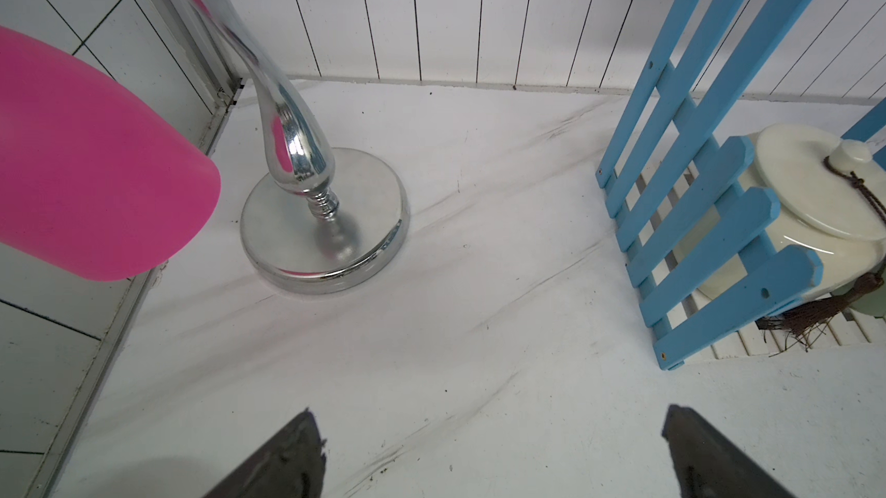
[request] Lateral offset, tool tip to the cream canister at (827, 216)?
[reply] 21.3 centimetres to the right
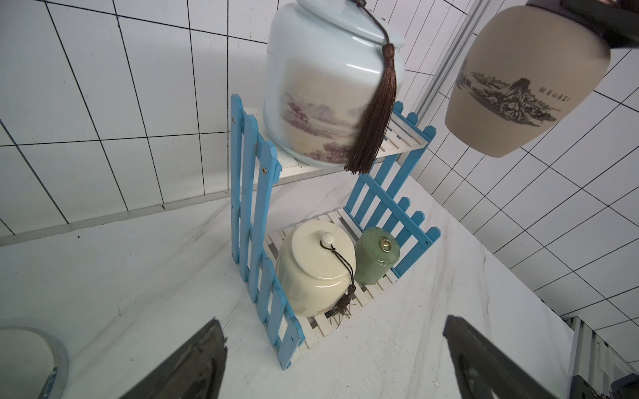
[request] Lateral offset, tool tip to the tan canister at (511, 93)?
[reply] 16.6 centimetres to the right
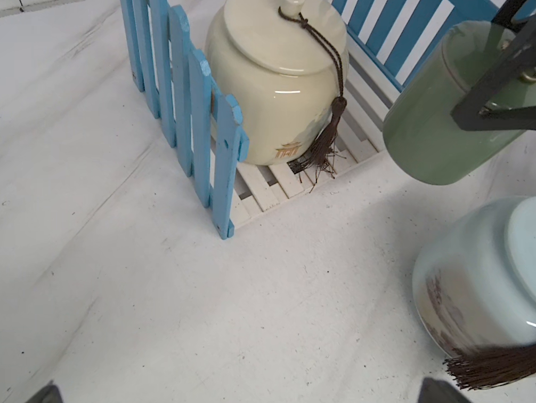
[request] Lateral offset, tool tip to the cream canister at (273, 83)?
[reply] 2.9 centimetres to the right
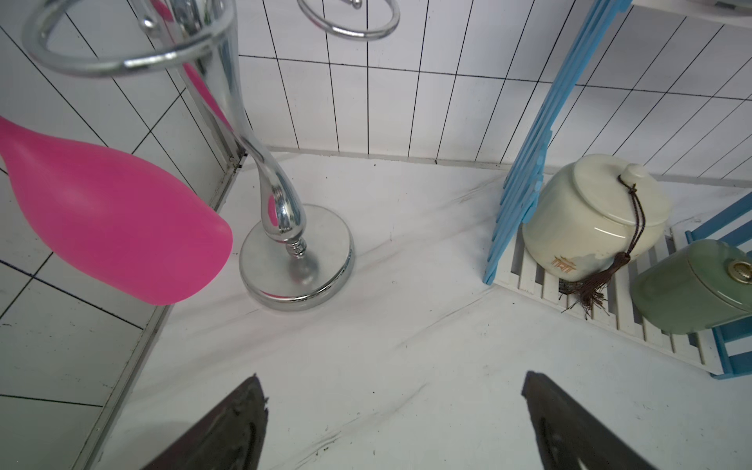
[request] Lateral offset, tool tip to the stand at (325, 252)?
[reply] 8.0 centimetres to the left
